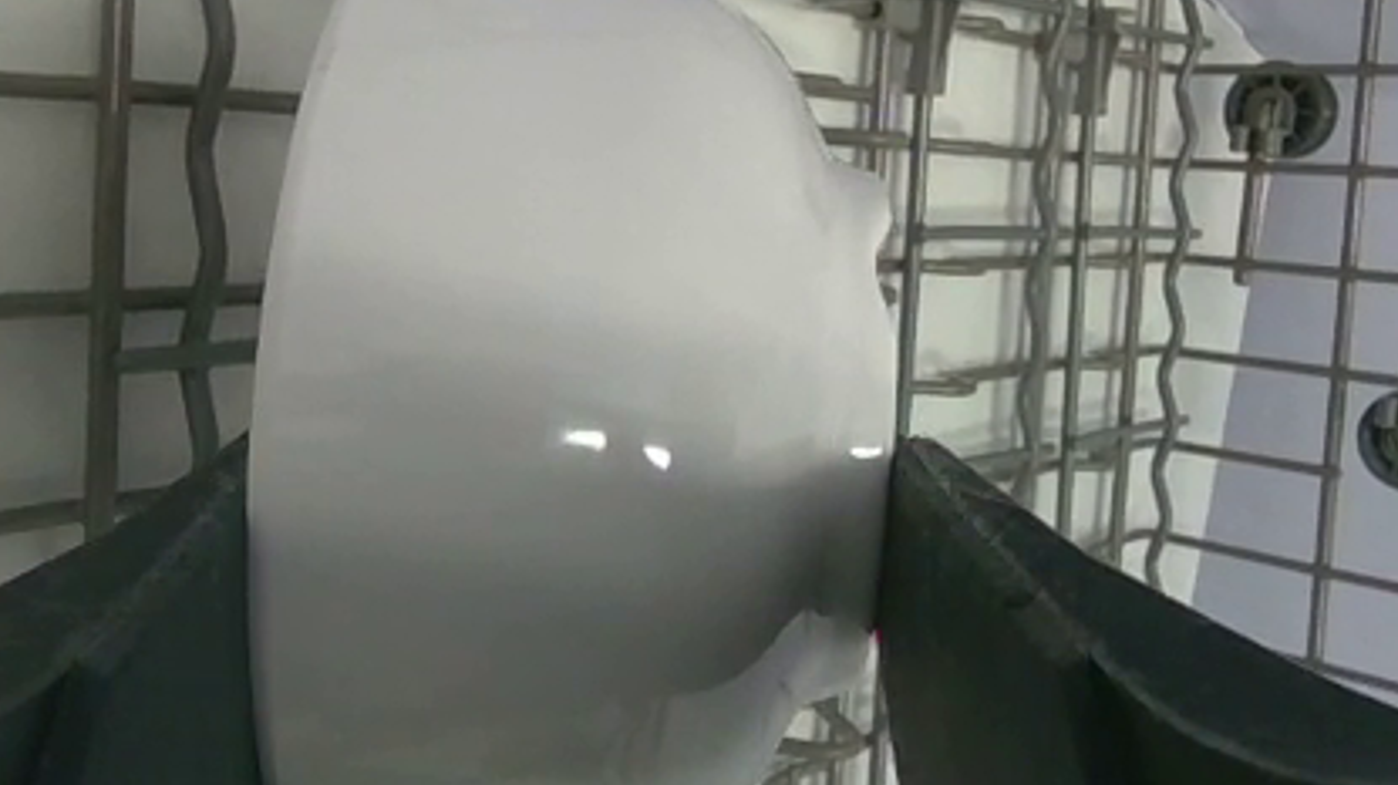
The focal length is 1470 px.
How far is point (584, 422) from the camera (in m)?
0.115
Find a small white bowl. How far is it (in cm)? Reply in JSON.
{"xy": [567, 409], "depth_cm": 11.5}
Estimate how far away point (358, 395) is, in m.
0.113
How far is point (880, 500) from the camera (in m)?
0.131
